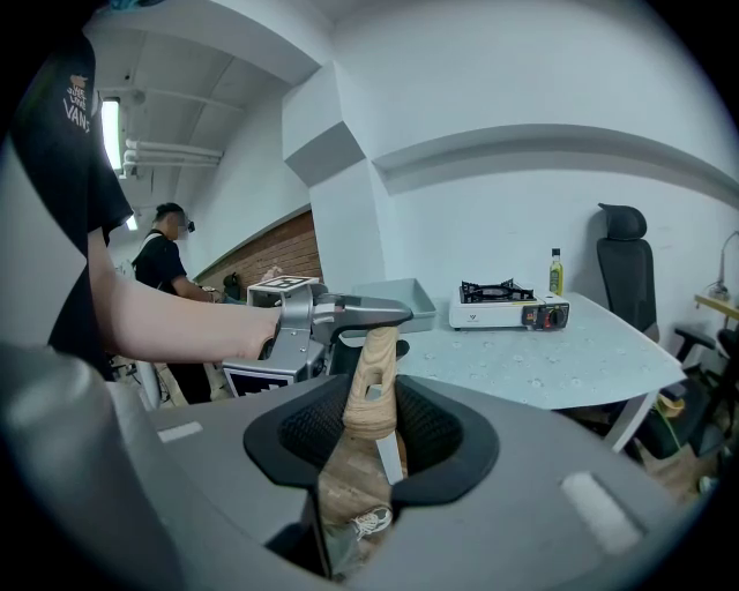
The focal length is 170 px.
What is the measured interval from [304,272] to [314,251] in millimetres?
223

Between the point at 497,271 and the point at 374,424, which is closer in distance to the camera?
the point at 374,424

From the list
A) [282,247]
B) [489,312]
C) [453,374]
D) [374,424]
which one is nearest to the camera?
[374,424]

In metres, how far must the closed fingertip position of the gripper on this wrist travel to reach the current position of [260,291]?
0.160

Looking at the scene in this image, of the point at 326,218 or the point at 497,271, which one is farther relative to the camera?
the point at 326,218

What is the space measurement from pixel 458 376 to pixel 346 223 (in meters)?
0.802

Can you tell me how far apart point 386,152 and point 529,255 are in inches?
32.26

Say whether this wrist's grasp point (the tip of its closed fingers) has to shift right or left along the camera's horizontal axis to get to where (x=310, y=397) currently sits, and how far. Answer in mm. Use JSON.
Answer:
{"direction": "left", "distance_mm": 24}

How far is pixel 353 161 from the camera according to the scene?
2.375ft

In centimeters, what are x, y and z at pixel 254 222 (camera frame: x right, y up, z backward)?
(-108.0, 65.4, -134.9)

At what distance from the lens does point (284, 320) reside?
0.518 ft

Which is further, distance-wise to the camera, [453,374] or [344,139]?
[344,139]

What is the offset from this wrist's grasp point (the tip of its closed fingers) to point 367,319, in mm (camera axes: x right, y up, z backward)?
(2, 26, -74)

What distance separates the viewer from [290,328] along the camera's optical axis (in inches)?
6.20

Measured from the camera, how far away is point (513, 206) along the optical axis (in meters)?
0.625

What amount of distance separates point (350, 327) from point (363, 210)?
2.418 ft

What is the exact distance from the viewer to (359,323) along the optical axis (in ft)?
0.593

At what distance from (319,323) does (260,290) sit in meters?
0.085

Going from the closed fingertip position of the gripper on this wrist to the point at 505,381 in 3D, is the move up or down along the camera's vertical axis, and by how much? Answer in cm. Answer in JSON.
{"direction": "down", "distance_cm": 10.7}

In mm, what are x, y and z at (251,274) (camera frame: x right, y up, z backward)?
(-1439, 232, -1812)

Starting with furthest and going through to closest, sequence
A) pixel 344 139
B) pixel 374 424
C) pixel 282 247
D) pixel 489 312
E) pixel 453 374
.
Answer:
pixel 282 247
pixel 344 139
pixel 489 312
pixel 453 374
pixel 374 424

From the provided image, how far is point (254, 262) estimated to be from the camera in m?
1.715

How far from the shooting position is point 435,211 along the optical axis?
2.624ft

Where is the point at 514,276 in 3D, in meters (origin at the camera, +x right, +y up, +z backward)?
(0.675, 0.083, -0.698)

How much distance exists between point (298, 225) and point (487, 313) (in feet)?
4.524

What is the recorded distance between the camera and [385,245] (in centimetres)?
80.0

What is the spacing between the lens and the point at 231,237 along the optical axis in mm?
1631
